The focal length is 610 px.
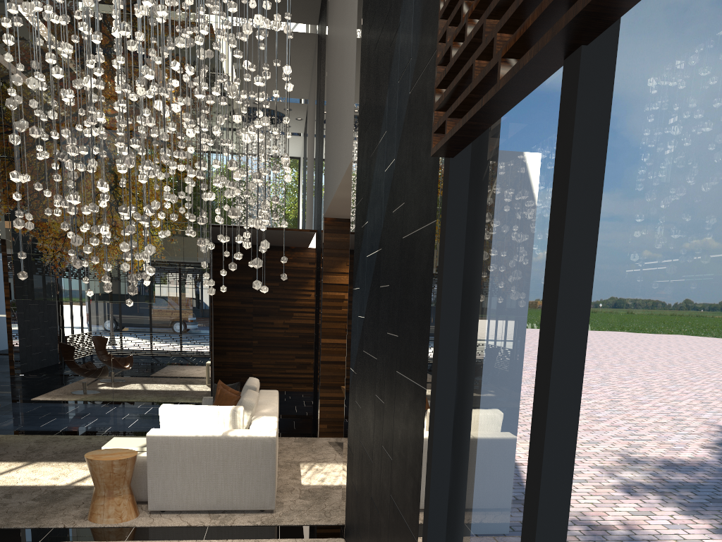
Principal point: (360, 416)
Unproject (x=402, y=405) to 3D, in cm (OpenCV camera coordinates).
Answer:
(17, -5, 248)

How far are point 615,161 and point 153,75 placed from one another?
2130mm

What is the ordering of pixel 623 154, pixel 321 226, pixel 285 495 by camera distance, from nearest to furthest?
pixel 623 154
pixel 285 495
pixel 321 226

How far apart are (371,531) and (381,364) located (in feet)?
2.97

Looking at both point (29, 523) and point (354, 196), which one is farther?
point (29, 523)

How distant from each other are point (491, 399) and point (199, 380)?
8.10m

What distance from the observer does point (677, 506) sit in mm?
756

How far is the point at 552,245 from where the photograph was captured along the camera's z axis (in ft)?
3.25

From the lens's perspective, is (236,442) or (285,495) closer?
(236,442)

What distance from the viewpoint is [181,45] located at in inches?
94.6

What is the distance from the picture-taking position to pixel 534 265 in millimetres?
1195

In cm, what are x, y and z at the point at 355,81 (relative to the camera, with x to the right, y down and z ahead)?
(-4, -236, 428)

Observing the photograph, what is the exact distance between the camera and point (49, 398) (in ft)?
28.9

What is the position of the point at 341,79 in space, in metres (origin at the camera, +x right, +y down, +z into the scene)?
(-0.17, -2.97, 5.35)

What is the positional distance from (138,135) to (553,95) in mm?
7658

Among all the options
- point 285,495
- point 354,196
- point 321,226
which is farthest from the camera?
point 321,226

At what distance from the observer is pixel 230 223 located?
869 cm

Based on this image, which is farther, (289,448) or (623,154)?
(289,448)

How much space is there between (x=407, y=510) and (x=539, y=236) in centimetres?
141

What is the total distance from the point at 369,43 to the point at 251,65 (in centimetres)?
90

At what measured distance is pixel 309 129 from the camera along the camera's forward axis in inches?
339

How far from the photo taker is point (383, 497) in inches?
114

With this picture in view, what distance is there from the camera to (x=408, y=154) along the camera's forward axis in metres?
2.43
